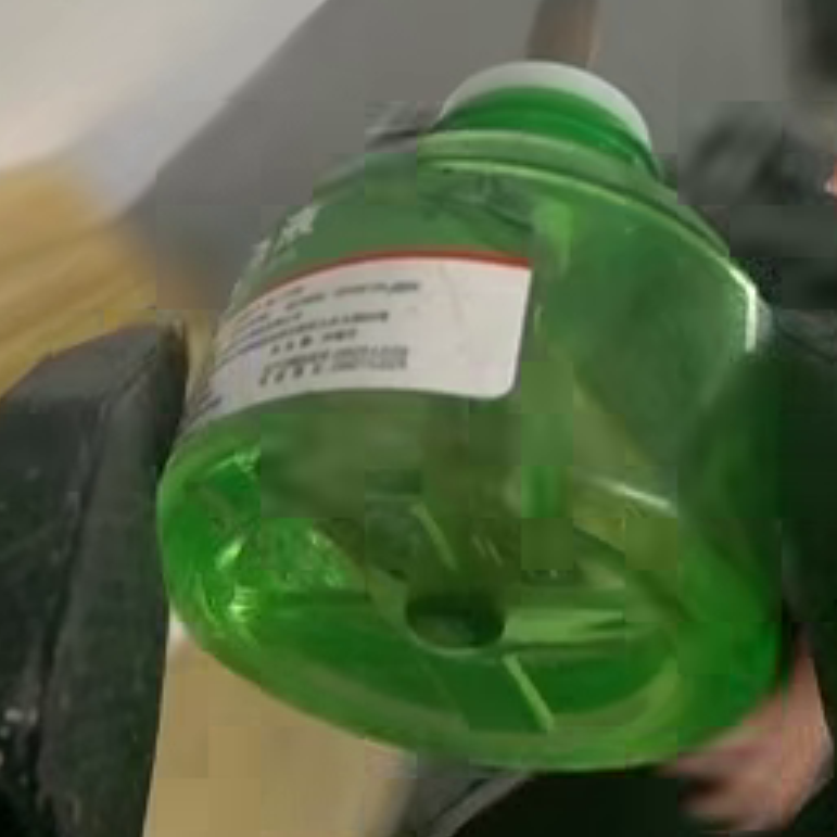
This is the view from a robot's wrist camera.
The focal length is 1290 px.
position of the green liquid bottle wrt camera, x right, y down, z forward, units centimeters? (0.7, 1.7, 8.3)
